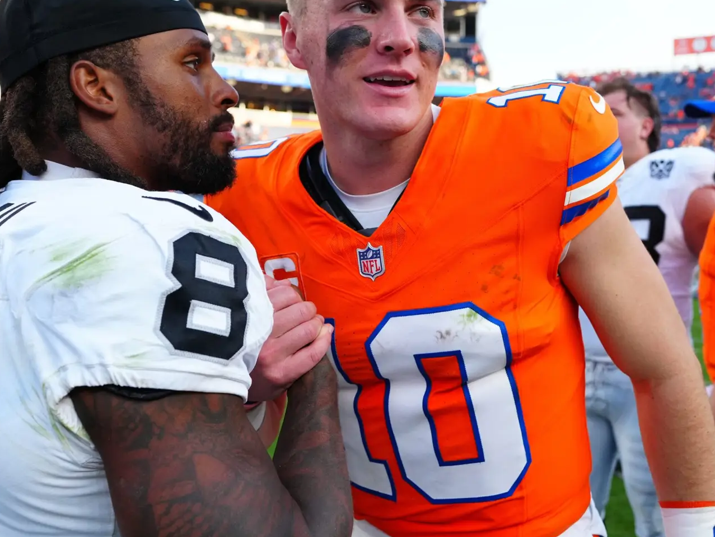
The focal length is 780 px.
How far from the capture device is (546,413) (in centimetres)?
161

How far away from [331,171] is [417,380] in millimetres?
533

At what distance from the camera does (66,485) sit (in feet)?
3.37

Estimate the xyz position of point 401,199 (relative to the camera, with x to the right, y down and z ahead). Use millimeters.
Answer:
(92, -145, 1624)

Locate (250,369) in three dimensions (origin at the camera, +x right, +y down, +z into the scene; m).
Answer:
(-0.15, 0.14, 1.12)

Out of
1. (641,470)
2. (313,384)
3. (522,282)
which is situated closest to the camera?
(313,384)

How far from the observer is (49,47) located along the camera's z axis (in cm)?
129

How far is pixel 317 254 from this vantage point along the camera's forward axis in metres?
1.68

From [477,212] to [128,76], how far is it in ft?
2.35

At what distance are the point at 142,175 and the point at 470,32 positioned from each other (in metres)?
35.9

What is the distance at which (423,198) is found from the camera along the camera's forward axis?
1.61m

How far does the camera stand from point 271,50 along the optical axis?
99.1 ft

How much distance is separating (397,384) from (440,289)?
0.22m

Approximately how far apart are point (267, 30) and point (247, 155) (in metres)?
30.7

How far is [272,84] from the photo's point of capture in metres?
29.8

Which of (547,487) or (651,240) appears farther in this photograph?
(651,240)

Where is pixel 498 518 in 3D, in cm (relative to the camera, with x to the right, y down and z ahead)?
(29, 51, 159)

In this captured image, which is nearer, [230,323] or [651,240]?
[230,323]

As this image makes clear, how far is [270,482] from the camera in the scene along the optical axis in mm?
1020

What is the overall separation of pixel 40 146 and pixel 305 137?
2.62ft

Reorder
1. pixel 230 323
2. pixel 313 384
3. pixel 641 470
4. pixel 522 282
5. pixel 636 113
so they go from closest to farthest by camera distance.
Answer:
pixel 230 323, pixel 313 384, pixel 522 282, pixel 641 470, pixel 636 113

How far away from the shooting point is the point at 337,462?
1.20 metres
